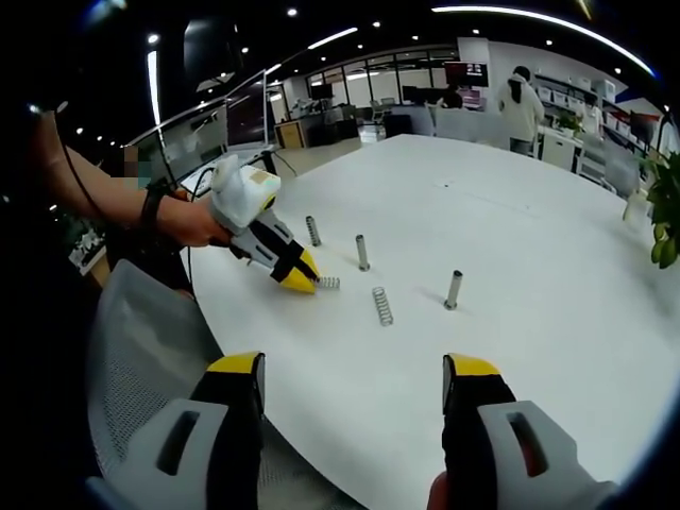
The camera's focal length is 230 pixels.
(1) What's the depth to point (466,166), in mm?
Solution: 615
(2) how far away is point (360,160) from the camera in this shot
(in mm)
Solution: 770
(3) Estimate the distance between the camera and point (482,375). (in mm)
Solution: 63
(4) Can you tell if point (347,141) is closer to the camera than point (211,241)?
Solution: no
(5) distance from point (360,160) to point (466,166), in mm?
Solution: 378
(6) Roughly how far is point (482,375) from point (211,241) in the actual scene, in mm?
Solution: 301
(7) What distance is point (264,216) from the camera at, in mm?
Solution: 287
